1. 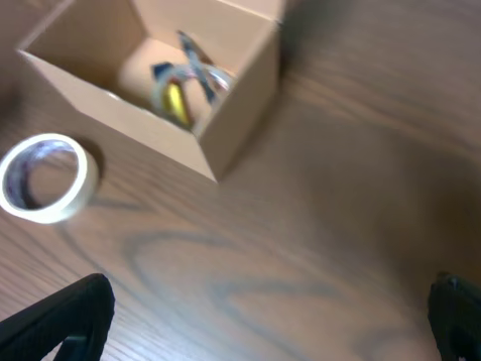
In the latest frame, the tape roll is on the left.
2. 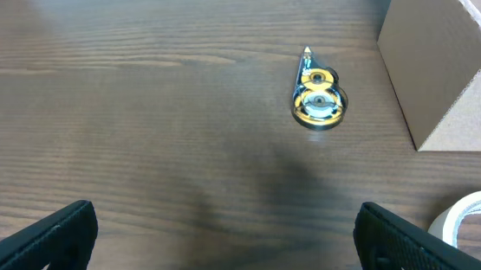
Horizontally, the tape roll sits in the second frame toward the right.
